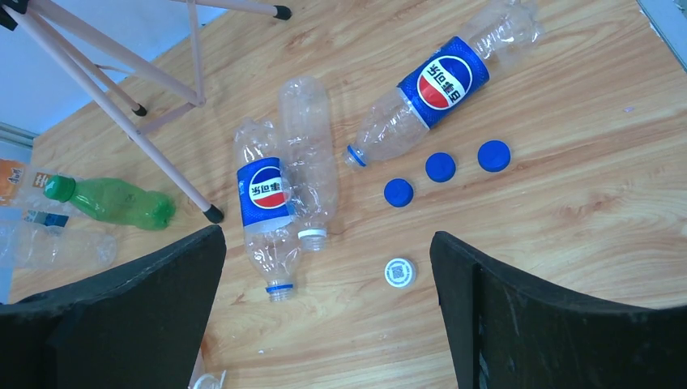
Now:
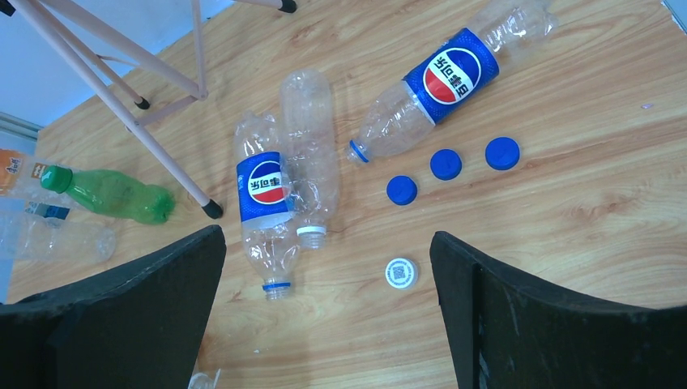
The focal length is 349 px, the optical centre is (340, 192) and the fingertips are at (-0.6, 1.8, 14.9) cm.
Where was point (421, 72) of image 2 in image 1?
[415, 79]
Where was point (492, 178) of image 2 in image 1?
[484, 180]
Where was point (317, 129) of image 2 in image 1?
[315, 134]
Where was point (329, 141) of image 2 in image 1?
[327, 146]
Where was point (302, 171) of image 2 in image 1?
[302, 176]
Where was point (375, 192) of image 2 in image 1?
[373, 195]
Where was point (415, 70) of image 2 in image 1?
[409, 77]
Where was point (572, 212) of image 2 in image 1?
[560, 211]
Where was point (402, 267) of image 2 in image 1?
[400, 267]
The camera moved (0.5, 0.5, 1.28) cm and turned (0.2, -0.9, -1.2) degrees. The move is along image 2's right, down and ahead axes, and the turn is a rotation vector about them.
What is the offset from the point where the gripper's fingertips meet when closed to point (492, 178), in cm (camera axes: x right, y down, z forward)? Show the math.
Match in image 1: (484, 180)
Lens distortion: small
Without the rotation = (484, 180) rotated by (-0.2, 0.9, 1.2) degrees = (491, 184)
Shift in y = 184 − 178 = 6 px, too small to triangulate
Depth ≈ 33.2 cm
Right of the camera = (x − centre x) × depth ÷ focal length = (492 − 340) × 33.2 ÷ 349 = 14.5 cm
Down from the camera = (y − centre y) × depth ÷ focal length = (178 − 192) × 33.2 ÷ 349 = -1.3 cm
From the fingertips = (right, down, depth) − fingertips = (14.5, -1.3, 33.2) − (-0.6, 1.8, 14.9) = (15.1, -3.1, 18.3) cm
Between the fingers? no
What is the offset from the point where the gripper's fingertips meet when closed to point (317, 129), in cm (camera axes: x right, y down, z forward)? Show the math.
Match in image 1: (315, 134)
Lens distortion: small
Without the rotation = (315, 134) rotated by (-0.2, 0.9, 1.2) degrees = (322, 135)
Shift in y = 135 − 129 = 6 px, too small to triangulate
Depth ≈ 39.1 cm
Right of the camera = (x − centre x) × depth ÷ focal length = (317 − 340) × 39.1 ÷ 349 = -2.6 cm
Down from the camera = (y − centre y) × depth ÷ focal length = (129 − 192) × 39.1 ÷ 349 = -7.1 cm
From the fingertips = (right, down, depth) − fingertips = (-2.6, -7.1, 39.1) − (-0.6, 1.8, 14.9) = (-2.0, -8.9, 24.2) cm
Between the fingers? no
